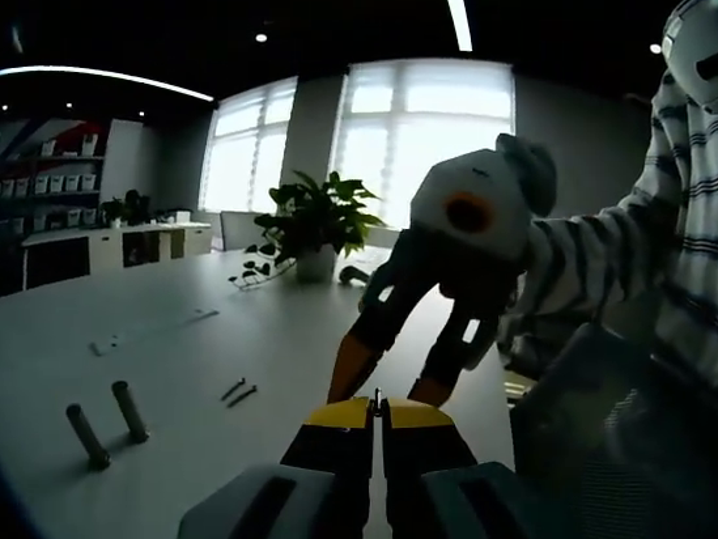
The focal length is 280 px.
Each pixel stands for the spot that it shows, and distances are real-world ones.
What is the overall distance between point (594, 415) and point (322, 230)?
0.772 meters

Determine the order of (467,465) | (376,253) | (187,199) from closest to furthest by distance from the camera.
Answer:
1. (467,465)
2. (376,253)
3. (187,199)

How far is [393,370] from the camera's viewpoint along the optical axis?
0.405 metres

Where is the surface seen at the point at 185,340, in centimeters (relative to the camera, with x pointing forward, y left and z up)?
(39.7, 29.9, -11.8)

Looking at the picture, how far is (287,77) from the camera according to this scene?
2.780m

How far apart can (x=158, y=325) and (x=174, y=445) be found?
0.316 metres

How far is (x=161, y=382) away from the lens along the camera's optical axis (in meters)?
0.276

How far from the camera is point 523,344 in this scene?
1.207 metres

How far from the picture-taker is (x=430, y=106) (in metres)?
2.279

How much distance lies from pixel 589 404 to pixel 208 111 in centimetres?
504.4

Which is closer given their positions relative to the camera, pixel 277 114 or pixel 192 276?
pixel 192 276

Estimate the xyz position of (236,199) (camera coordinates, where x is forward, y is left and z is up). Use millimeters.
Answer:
(3379, 1644, 935)

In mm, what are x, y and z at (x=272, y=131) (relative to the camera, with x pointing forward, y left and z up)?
(3054, 1091, 1718)

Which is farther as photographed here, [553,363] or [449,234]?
[553,363]

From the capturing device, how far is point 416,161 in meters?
2.407

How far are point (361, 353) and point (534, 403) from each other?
0.282 metres

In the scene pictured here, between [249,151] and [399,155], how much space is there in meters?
2.041

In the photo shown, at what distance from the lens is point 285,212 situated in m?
0.870

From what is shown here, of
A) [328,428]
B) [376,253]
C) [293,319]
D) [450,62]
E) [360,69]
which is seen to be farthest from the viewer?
[360,69]

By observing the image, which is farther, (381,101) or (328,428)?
(381,101)

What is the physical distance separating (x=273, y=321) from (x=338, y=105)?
2.722 m

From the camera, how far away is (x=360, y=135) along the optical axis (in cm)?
258.4

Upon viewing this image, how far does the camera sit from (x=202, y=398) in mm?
273
